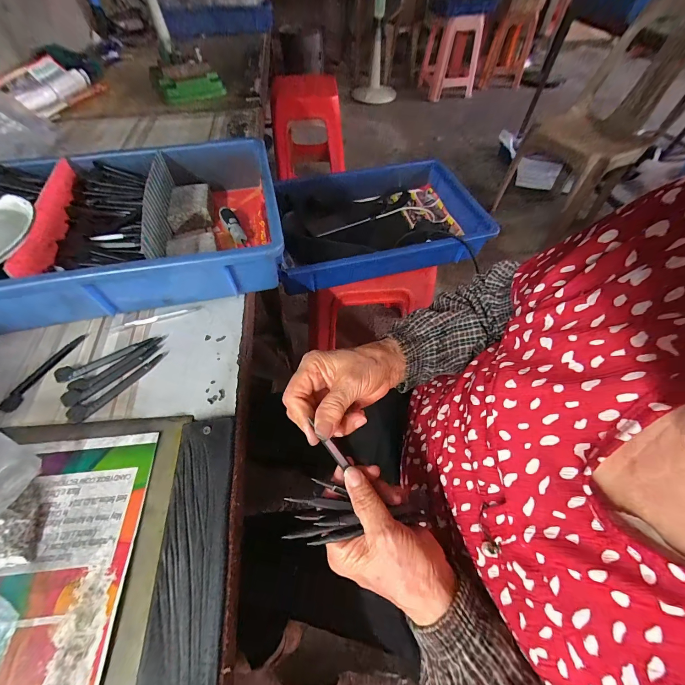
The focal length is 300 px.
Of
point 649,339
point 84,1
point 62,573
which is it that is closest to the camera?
point 649,339

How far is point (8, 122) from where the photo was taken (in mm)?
524

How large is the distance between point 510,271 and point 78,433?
49.7cm

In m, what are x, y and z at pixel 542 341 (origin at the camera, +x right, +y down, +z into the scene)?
(0.151, -0.001, 0.224)

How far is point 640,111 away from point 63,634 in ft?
7.96

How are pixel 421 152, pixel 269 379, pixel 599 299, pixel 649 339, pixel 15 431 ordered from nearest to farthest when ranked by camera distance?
pixel 649 339, pixel 599 299, pixel 15 431, pixel 269 379, pixel 421 152

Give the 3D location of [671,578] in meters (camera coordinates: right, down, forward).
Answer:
(0.158, 0.113, 0.142)

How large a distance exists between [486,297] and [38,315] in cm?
52.5

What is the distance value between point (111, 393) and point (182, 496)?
146mm

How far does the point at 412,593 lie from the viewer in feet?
0.69

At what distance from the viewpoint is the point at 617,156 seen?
3.664ft

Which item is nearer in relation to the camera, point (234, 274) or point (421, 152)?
point (234, 274)

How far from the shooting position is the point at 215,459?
0.27 metres

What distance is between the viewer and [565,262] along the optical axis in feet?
0.76

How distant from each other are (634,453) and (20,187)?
2.451 ft

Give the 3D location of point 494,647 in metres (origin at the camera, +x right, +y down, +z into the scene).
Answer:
(0.104, 0.209, 0.203)

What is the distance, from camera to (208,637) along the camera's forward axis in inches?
7.92

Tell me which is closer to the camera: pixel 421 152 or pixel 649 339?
pixel 649 339

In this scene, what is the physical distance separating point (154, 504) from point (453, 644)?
252 mm

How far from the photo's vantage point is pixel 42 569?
0.750 ft

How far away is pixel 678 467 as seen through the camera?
15.0cm

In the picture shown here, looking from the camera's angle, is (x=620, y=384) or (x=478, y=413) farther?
(x=478, y=413)

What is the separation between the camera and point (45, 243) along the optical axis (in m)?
0.38
